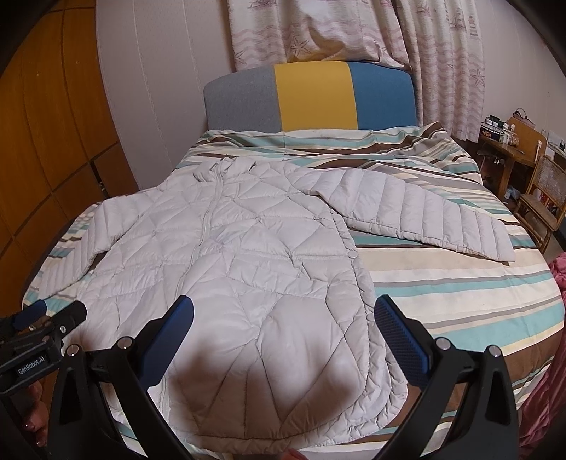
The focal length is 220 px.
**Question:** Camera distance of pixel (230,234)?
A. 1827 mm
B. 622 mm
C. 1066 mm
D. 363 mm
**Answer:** D

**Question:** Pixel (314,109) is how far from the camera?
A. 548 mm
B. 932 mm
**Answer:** B

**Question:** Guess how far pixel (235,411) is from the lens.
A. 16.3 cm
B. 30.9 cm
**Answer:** A

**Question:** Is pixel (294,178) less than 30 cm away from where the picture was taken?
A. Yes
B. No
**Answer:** B

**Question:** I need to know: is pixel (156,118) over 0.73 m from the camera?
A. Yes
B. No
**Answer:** A

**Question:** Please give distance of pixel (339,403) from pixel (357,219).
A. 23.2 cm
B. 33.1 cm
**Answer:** B

